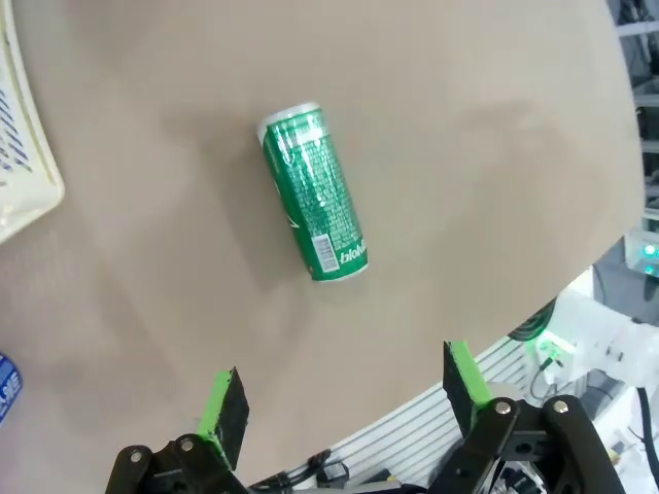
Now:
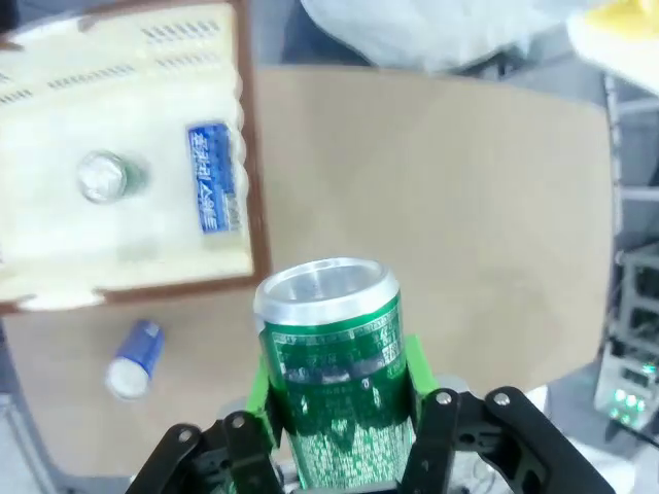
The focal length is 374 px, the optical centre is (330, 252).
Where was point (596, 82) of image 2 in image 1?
out of view
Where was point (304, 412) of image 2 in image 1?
moved
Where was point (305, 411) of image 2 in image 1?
moved
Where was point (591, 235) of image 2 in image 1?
[598, 46]
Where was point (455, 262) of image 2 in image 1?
[422, 106]
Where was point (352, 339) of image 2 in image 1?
moved
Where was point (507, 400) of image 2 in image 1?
on the gripper
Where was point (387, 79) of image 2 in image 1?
out of view
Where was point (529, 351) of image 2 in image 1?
[570, 219]
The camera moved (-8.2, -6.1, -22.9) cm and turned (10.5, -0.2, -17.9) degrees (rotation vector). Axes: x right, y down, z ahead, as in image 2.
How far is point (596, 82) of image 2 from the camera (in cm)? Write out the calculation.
Same point in image 1: out of view, so can't triangulate
Estimated depth ~ 166.1 cm
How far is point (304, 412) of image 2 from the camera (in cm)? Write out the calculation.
Same point in image 1: it moved, so can't triangulate
Estimated depth ~ 11.1 cm
